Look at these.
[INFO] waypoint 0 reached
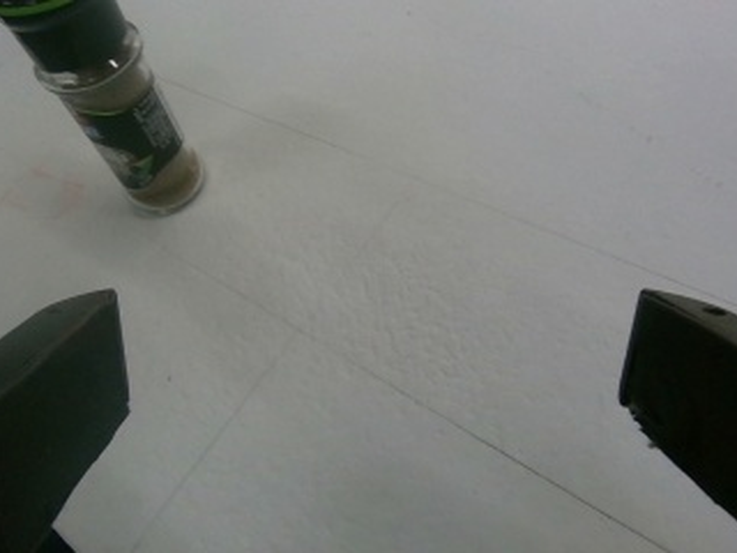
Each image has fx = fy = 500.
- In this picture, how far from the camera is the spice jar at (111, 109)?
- Maybe 18.5 centimeters.
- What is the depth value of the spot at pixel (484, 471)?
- About 16.9 centimeters from the camera.
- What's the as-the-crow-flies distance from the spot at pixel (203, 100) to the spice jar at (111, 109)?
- About 10.5 centimeters.
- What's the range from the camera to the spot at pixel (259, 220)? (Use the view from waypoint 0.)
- 23.3 centimeters.
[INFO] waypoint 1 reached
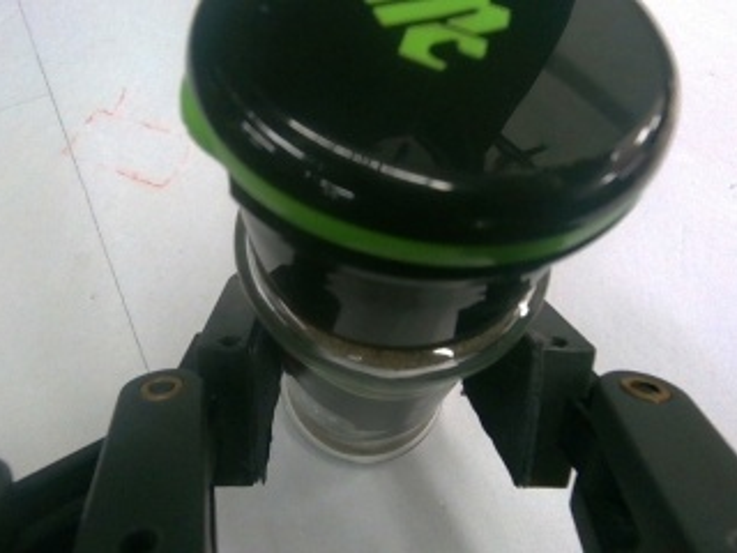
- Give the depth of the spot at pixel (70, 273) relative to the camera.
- Depth: 14.6 centimeters.
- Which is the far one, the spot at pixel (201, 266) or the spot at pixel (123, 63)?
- The spot at pixel (123, 63), by depth.
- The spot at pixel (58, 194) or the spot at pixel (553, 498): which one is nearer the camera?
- The closer one is the spot at pixel (553, 498).
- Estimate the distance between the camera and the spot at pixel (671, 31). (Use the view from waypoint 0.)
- Somewhere near 27.6 centimeters.
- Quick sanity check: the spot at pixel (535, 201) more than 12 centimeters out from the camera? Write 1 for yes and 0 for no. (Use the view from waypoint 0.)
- 1
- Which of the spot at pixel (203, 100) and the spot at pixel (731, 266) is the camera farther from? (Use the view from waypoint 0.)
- The spot at pixel (203, 100) is further.
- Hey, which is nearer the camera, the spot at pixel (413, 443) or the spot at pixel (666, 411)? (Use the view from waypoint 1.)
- The spot at pixel (666, 411) is nearer.
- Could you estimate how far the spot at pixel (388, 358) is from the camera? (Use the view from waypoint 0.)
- The camera is 19.3 centimeters from the spot at pixel (388, 358).
